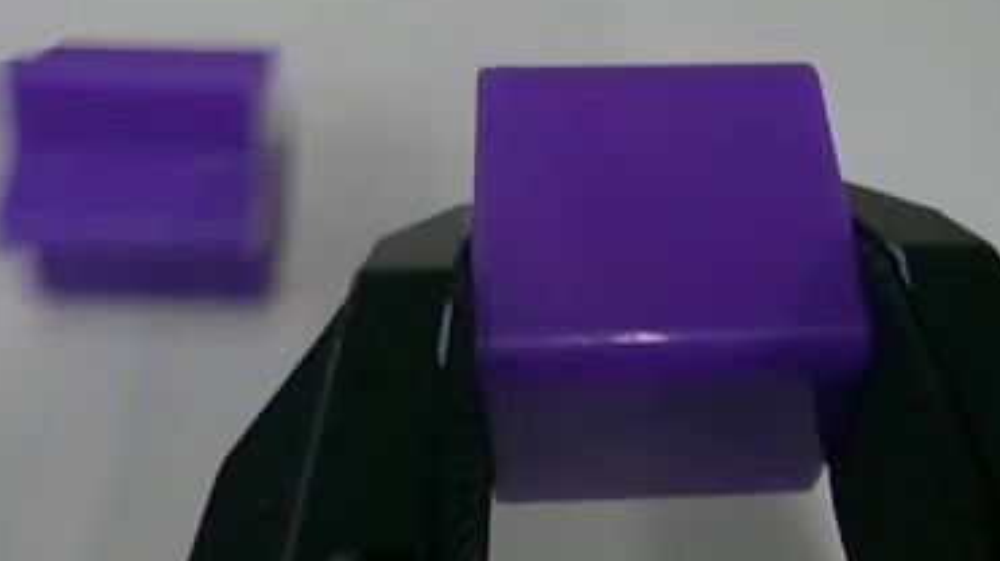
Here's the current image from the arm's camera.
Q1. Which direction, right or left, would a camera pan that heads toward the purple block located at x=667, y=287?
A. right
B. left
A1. A

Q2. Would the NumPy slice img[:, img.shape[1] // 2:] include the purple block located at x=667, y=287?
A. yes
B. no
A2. A

